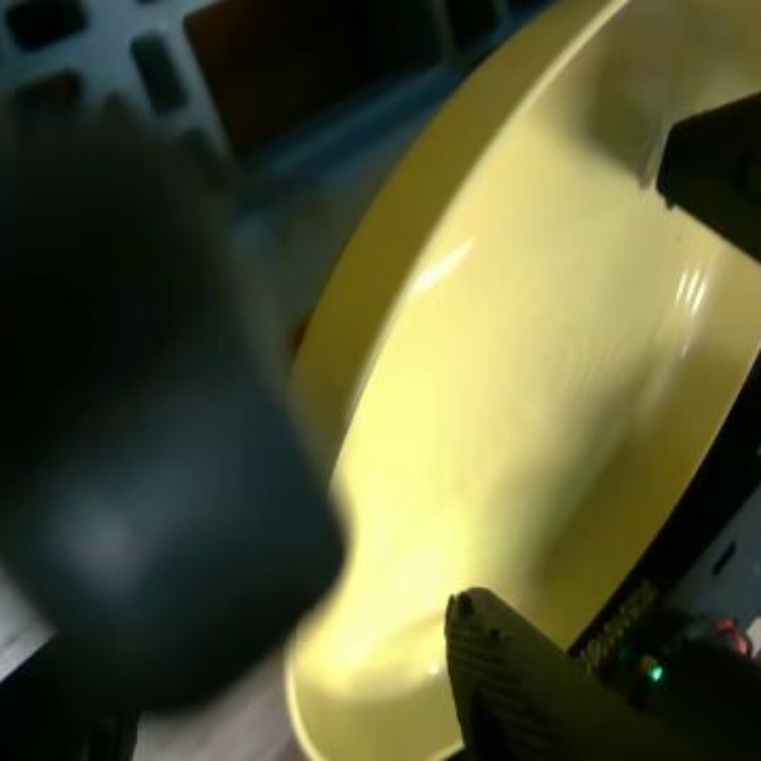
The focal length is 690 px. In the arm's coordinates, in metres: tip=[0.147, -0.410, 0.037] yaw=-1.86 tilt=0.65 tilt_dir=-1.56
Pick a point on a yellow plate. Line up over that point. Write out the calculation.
Yellow plate: pixel (542, 324)
Going straight down, the gripper lands at: (152, 511)
Gap right in the picture ≈ 0.089 m
Gap up in the picture ≈ 0.028 m
Picture right, in the arm's axes = (cos(yaw), sin(yaw)) = (cos(-1.86), sin(-1.86)) = (-0.285, -0.958)
Picture up, in the arm's axes = (-sin(yaw), cos(yaw)) = (0.958, -0.285)
Move = gap right × picture right + gap up × picture up = 0.089 × (-0.285, -0.958) + 0.028 × (0.958, -0.285) = (0.001, -0.093) m
New position = tip + move = (0.147, -0.410) + (0.001, -0.093) = (0.148, -0.503) m
Distance to move = √(0.001² + (-0.093)²) = 0.093 m
Already lined up (within 0.02 m)? 0.093 ≥ 0.02, so no
